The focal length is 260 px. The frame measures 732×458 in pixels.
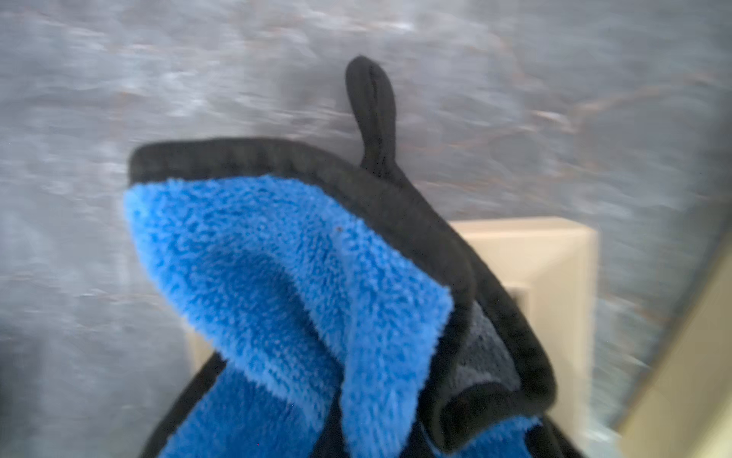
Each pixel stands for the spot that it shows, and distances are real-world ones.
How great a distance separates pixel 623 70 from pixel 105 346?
25.9cm

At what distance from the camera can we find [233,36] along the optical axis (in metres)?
0.107

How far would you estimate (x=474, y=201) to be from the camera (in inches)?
4.04

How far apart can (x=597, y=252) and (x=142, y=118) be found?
20.1 centimetres

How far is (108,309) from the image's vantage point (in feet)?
0.440

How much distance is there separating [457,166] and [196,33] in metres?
0.122

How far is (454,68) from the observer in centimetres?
9.7

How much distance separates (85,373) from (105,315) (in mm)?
36

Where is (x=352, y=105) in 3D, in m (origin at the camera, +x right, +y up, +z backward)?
(-0.005, 0.046, -0.104)

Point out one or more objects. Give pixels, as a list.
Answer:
- bunched cloth (297,278)

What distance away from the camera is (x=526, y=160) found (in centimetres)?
9.8

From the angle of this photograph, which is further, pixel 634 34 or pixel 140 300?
pixel 140 300

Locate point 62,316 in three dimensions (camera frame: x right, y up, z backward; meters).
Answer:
(-0.166, -0.046, -0.141)

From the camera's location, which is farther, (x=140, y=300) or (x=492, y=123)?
(x=140, y=300)

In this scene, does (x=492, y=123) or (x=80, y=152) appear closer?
(x=492, y=123)

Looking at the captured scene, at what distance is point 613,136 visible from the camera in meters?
0.092

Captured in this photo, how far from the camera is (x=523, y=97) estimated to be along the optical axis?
0.310ft

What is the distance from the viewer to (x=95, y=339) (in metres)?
0.138
